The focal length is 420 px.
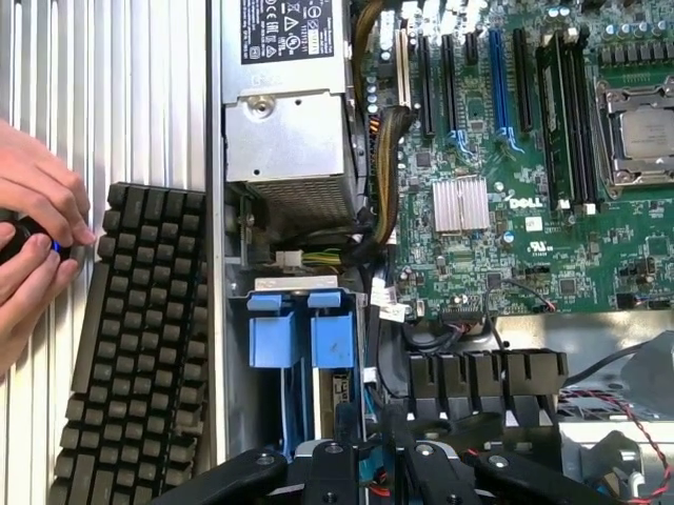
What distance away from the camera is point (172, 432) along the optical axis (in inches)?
13.97

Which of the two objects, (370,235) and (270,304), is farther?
(370,235)

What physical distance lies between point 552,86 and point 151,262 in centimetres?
37.3

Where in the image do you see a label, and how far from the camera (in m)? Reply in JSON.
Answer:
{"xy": [342, 394], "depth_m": 0.219}

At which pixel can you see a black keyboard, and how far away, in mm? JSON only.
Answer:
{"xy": [137, 347], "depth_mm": 360}

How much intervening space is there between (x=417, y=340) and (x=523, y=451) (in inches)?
4.68

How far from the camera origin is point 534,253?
1.136 ft

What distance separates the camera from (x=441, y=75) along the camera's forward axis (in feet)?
1.202

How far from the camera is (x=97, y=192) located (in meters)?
0.415

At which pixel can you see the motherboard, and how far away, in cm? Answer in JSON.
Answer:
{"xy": [549, 158], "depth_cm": 34.7}

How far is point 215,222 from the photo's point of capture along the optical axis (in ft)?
0.707

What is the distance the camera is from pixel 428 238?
1.167ft

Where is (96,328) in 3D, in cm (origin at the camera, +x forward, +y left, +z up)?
(36.4, 21.3, -6.3)

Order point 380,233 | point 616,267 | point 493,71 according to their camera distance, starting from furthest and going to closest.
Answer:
point 493,71
point 616,267
point 380,233

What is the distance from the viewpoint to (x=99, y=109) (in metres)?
0.424

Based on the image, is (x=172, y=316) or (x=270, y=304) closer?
(x=270, y=304)

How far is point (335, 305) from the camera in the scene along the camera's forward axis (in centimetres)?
21.4

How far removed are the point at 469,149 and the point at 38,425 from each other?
1.569ft

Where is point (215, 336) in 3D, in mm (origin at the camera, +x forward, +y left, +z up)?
(209, 61, -40)

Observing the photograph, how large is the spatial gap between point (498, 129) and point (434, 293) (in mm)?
151
